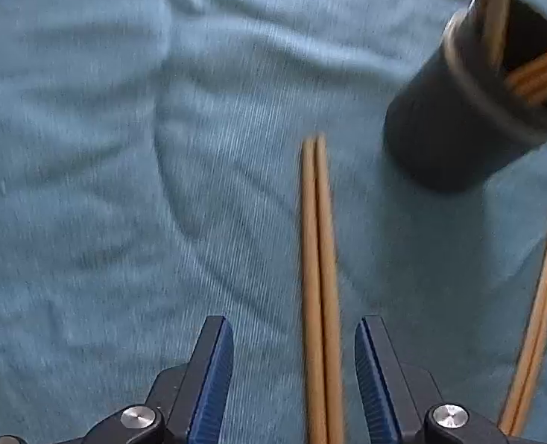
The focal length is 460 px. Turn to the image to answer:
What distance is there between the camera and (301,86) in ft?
0.865

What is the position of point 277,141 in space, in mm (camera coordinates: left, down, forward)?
(-2, -44, 247)

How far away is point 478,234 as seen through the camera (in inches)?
10.14

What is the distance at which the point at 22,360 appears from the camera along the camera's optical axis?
0.180 m

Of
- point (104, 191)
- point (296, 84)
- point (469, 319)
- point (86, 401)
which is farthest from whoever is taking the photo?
point (296, 84)

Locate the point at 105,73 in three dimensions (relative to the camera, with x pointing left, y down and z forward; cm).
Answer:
(9.6, -8.3, 23.8)

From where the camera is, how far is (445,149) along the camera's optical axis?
0.223 metres

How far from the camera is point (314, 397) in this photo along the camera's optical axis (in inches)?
7.93

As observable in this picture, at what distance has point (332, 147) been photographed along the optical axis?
0.835 feet

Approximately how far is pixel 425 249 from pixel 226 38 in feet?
0.566

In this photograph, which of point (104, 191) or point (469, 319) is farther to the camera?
point (469, 319)

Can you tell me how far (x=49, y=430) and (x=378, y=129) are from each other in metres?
0.240

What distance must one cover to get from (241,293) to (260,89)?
11.8 centimetres

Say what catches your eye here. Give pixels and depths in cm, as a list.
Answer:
- dark utensil holder [478,125]: 19.5 cm

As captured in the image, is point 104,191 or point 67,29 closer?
point 104,191

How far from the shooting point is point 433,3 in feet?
1.063

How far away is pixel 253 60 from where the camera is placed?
0.860ft

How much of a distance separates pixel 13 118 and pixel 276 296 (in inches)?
6.68
